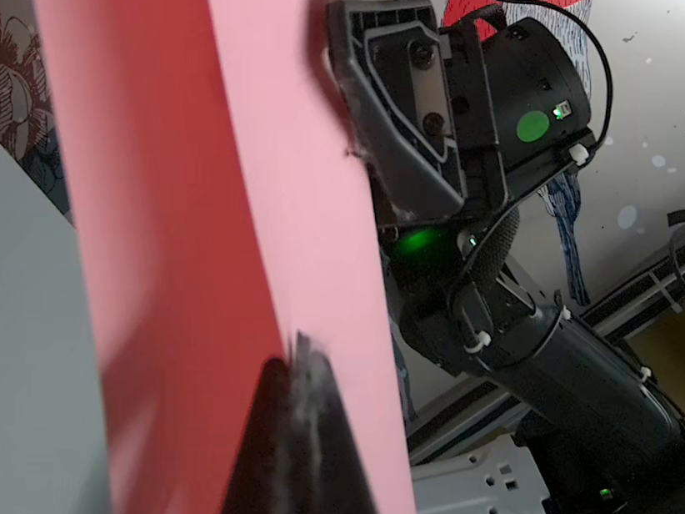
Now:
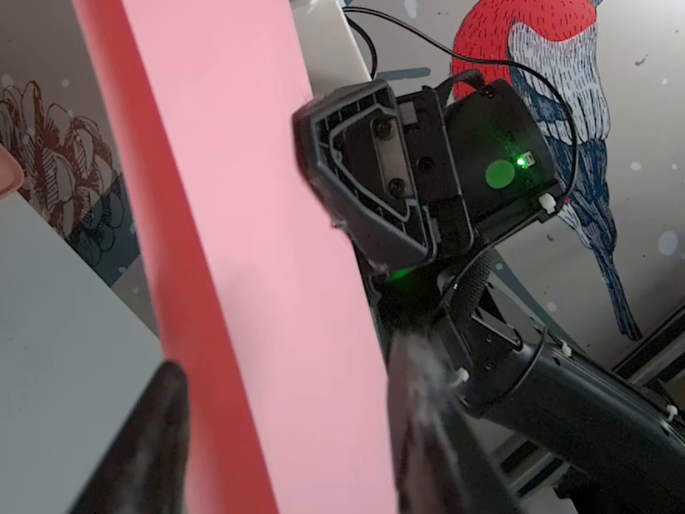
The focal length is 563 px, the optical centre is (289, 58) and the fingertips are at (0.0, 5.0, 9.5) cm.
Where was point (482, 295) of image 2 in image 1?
[504, 257]
